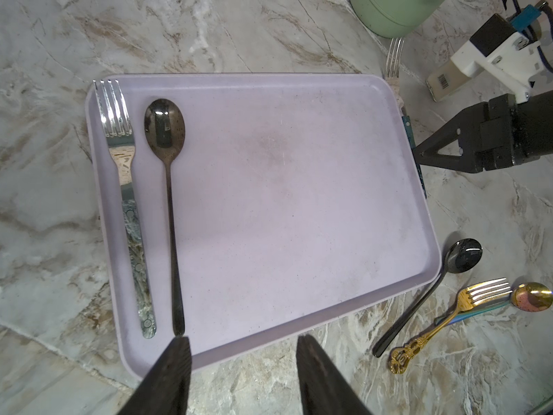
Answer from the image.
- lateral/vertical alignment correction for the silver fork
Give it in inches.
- left: 4.2 inches, up: 0.1 inches
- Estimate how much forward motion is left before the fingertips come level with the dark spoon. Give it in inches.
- 5.6 inches
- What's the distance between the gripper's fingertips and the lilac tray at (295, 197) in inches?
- 7.4 inches
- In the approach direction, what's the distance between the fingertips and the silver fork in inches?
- 5.1 inches
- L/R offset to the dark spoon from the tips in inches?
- left: 2.9 inches
